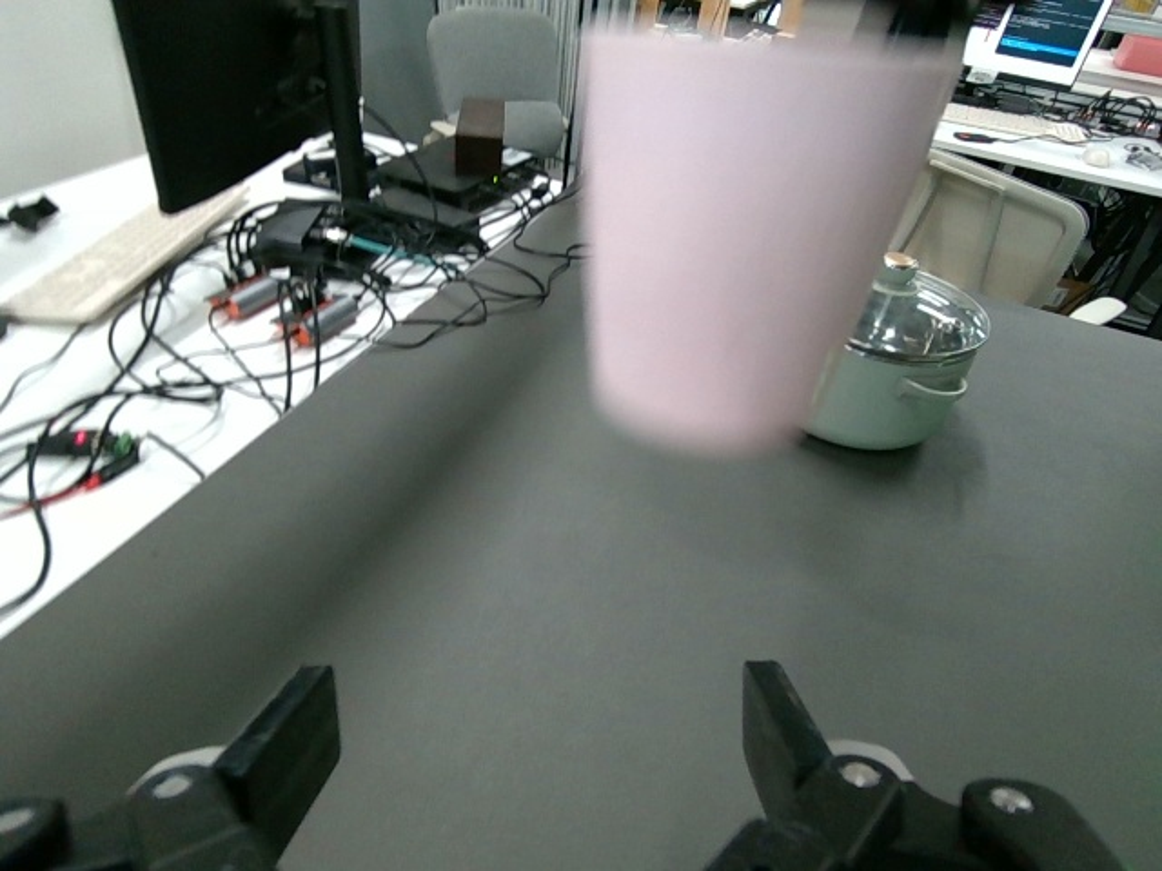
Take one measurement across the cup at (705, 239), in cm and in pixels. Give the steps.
True size ≈ 10.5 cm
Opposite edges: (584, 235), (882, 247)
Size in pixels = √((882 − 584)² + (247 − 235)²) = 298 px
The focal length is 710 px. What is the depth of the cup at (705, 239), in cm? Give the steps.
Depth = focal length × true size / size in pixels = 710 × 10.5 / 298 = 25.0 cm
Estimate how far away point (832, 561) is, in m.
0.683
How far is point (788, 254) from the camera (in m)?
0.238
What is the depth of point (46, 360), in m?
0.792
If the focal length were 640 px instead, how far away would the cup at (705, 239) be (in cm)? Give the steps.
Depth = focal length × true size / size in pixels = 640 × 10.5 / 298 = 22.6 cm
